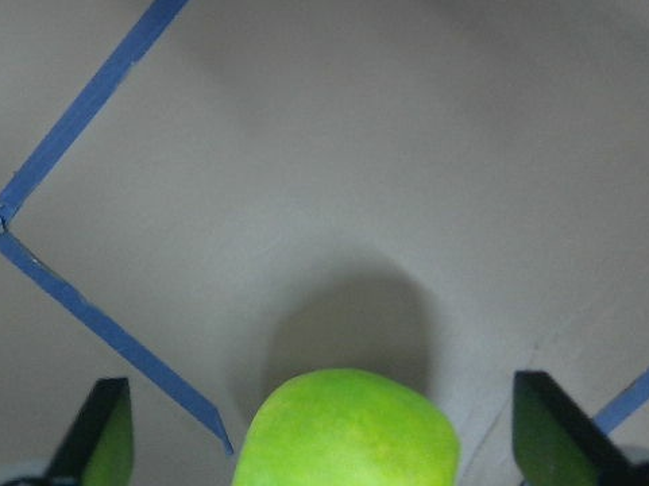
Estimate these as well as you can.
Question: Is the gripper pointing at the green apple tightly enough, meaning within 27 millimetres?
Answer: No.

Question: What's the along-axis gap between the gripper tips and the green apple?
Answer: Around 50 millimetres to go.

